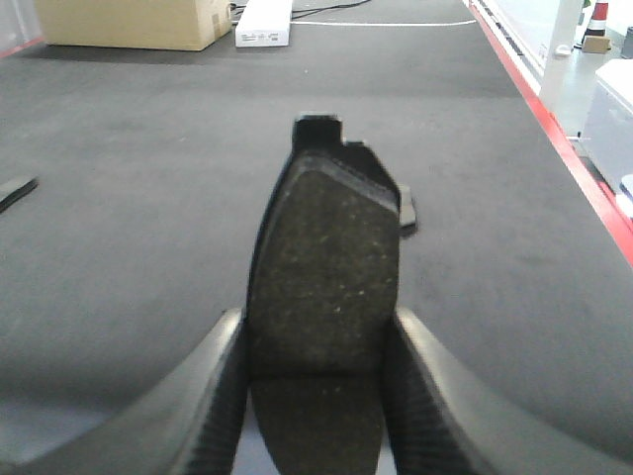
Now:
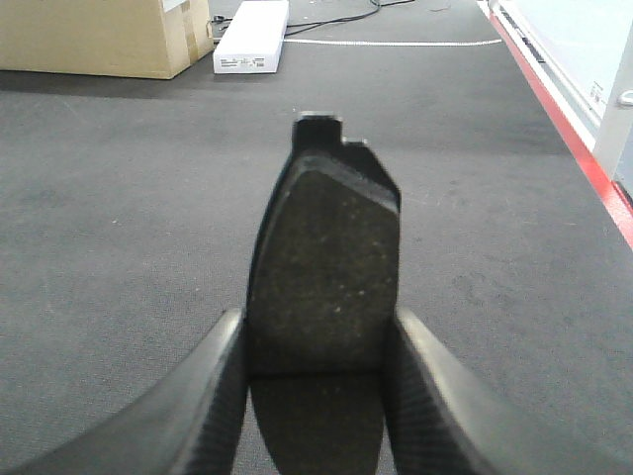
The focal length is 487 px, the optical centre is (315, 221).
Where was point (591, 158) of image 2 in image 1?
[537, 99]
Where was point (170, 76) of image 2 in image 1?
[200, 48]
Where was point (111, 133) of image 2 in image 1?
[161, 87]
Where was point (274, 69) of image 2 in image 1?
[286, 43]
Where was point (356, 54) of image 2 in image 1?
[354, 33]
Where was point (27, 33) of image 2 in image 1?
[79, 12]
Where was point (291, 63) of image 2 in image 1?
[299, 39]
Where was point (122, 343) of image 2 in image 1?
[205, 200]
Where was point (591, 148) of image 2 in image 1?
[538, 93]
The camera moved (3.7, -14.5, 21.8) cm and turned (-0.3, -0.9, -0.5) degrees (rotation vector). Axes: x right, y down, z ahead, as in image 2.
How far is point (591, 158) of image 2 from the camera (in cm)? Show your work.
In image 1: (537, 99)
Lens distortion: small
With the camera's turn undone = (537, 99) rotated by (0.3, 0.9, 0.5) degrees = (548, 97)
Parallax in y = 97 − 158 = -61 px
Pixels from centre = 97 − 221 = -124 px
Depth = (focal length × move down − pixels from centre × move ahead) ÷ parallax = (487 × (-14.5) − (-124) × 21.8) ÷ (-61) = (-7061.5 − (-2703.2)) ÷ (-61) = -4358.3 ÷ (-61) = 71.4 cm
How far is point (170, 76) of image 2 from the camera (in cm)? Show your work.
In image 1: (200, 48)
Lens distortion: small
With the camera's turn undone = (200, 48) rotated by (0.3, 0.9, 0.5) degrees = (209, 45)
Parallax in x = 209 − 170 = 39 px
Pixels from centre = 209 − 315 = -106 px
Depth = (focal length × move right − pixels from centre × move ahead) ÷ parallax = (487 × 3.7 − (-106) × 21.8) ÷ 39 = (1801.9 − (-2310.8)) ÷ 39 = 4112.7 ÷ 39 = 105.5 cm
